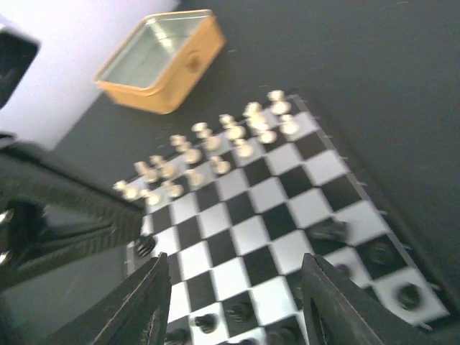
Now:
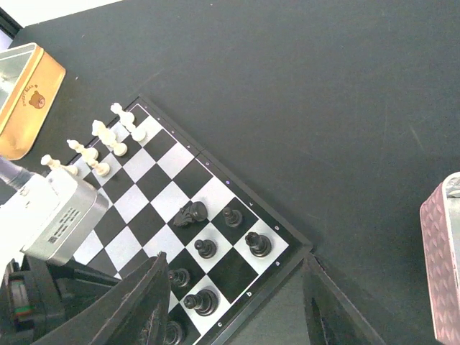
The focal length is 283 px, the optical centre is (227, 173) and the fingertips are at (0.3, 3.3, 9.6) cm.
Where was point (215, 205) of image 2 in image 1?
[362, 232]
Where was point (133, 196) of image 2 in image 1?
[271, 188]
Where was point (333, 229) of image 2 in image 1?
out of view
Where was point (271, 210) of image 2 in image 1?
[431, 264]
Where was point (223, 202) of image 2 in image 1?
[372, 233]
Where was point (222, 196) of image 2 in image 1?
[372, 226]
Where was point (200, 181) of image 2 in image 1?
[349, 199]
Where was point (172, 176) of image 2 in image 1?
[318, 183]
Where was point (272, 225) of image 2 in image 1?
[432, 282]
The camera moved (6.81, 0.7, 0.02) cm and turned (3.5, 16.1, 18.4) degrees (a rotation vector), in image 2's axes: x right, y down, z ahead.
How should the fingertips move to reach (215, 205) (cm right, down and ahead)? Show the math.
Same point in image 1: (362, 232)
Lens distortion: small
With the camera's turn undone = (362, 232) rotated by (-3.5, -16.1, -18.4) degrees = (289, 214)
Shift in x = 289 − 215 = 74 px
Pixels from centre = 289 − 227 = 62 px
Depth = (focal length × move right − pixels from centre × move ahead) / shift = (283 × 6.81 − 62 × 0.02) / 74 = (1927.23 − 1.24) / 74 = 1925.99 / 74 = 26.0 cm
Right of the camera = (x − centre x) × depth / focal length = (215 − 227) × 26.0 / 283 = -1.1 cm
Down from the camera = (y − centre y) × depth / focal length = (205 − 173) × 26.0 / 283 = 2.9 cm
Offset = (right, down, depth) − fingertips = (-1.1, 2.9, 26.0) − (0.3, 3.3, 9.6) = (-1.4, -0.4, 16.4) cm
Would closing now pinch that exact spot? no
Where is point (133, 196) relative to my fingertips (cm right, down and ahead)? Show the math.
Same point in image 1: (271, 188)
Lens distortion: small
With the camera's turn undone = (271, 188) rotated by (-3.5, -16.1, -18.4) degrees = (198, 203)
Shift in x = 198 − 133 = 65 px
Pixels from centre = 198 − 227 = -29 px
Depth = (focal length × move right − pixels from centre × move ahead) / shift = (283 × 6.81 − (-29) × 0.02) / 65 = (1927.23 − (-0.58)) / 65 = 1927.81 / 65 = 29.7 cm
Right of the camera = (x − centre x) × depth / focal length = (133 − 227) × 29.7 / 283 = -9.9 cm
Down from the camera = (y − centre y) × depth / focal length = (196 − 173) × 29.7 / 283 = 2.4 cm
Offset = (right, down, depth) − fingertips = (-9.9, 2.4, 29.7) − (0.3, 3.3, 9.6) = (-10.2, -0.9, 20.1) cm
Would closing now pinch that exact spot? no
